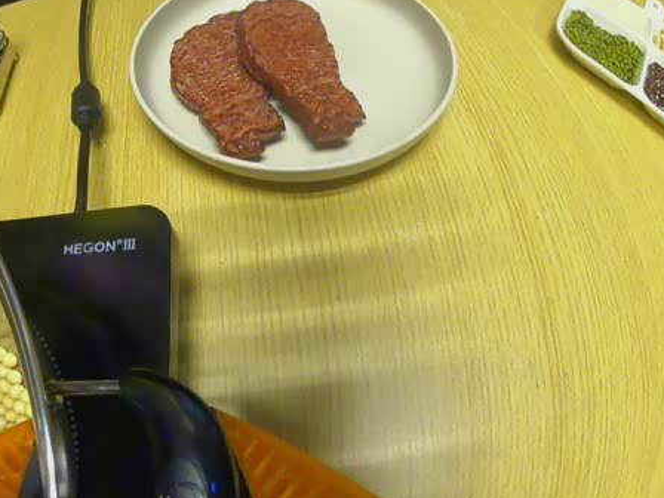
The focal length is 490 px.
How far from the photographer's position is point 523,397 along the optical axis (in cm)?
22.2

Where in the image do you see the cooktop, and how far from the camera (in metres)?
[103, 283], 0.177 metres

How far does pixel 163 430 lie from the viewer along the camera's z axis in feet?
0.323

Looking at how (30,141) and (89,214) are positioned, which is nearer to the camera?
(89,214)

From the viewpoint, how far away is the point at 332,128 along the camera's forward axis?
254 millimetres

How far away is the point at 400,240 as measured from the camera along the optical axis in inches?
9.97

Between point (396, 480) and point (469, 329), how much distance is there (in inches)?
3.47

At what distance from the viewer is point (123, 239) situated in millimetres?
188

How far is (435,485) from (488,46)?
31.5 centimetres

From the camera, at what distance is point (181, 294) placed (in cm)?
23.5

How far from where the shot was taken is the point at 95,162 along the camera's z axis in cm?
26.3

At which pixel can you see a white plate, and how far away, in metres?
(369,39), 0.306 metres

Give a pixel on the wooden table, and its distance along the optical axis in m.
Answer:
(518, 298), 0.242 m

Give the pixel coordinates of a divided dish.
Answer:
[643,61]

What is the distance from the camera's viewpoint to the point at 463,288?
0.244 meters

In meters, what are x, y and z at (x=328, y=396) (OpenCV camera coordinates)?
(0.003, 0.078, 0.219)

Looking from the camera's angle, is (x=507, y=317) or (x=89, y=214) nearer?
(x=89, y=214)

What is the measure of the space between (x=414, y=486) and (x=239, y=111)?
24.3 cm

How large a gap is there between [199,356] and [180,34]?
0.242 metres

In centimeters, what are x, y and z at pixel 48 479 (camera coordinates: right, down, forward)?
(-5.6, 6.0, 8.0)

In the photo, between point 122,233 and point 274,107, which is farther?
point 274,107
